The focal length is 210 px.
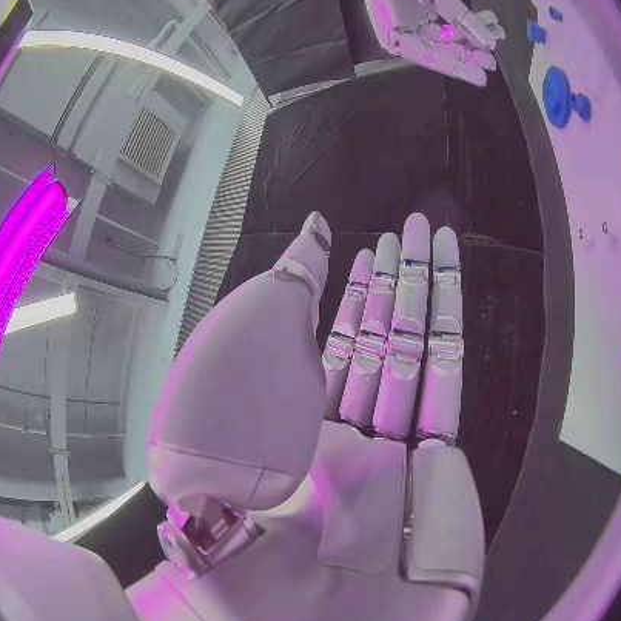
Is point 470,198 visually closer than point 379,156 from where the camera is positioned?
Yes

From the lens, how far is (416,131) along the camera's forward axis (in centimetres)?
67.9

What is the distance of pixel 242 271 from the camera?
1.099 meters

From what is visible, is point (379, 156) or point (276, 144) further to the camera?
point (276, 144)

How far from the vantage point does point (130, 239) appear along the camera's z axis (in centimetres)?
160.0

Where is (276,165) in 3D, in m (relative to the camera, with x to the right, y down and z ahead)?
(-0.188, -0.666, 1.081)

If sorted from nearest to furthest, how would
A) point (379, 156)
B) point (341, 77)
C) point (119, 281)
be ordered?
point (379, 156), point (341, 77), point (119, 281)

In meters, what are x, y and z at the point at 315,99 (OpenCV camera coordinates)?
(0.043, -0.986, 0.989)

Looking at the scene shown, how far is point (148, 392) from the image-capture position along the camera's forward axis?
60.60 inches

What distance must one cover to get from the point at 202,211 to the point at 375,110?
1.349m

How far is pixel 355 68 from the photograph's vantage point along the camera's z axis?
2.841 feet

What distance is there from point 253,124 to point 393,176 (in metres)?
1.198

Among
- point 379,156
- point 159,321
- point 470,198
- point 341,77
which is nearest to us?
point 470,198

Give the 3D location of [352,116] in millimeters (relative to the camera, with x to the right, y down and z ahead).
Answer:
(216, -755, 848)

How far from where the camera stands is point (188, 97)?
162.5 centimetres

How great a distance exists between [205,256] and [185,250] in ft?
1.049

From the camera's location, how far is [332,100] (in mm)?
923

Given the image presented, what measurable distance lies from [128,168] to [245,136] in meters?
1.166

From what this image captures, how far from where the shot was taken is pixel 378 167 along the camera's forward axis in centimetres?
76.4

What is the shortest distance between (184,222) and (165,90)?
1183 millimetres

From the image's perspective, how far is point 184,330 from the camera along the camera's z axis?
1.379 m

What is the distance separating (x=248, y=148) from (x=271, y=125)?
0.238 metres
